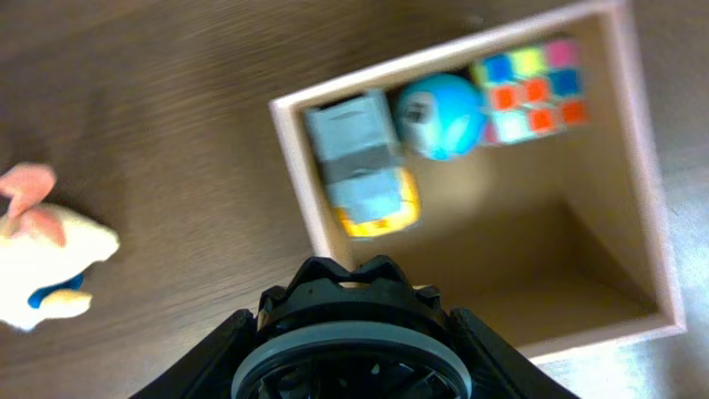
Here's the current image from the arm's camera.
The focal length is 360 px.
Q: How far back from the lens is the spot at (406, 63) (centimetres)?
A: about 20.3 centimetres
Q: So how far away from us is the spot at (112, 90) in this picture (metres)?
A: about 0.315 metres
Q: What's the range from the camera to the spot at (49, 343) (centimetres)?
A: about 35.1 centimetres
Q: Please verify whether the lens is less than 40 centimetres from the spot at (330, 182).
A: yes
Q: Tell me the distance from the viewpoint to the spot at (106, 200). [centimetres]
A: about 32.8 centimetres
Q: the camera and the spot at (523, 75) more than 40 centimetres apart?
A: no
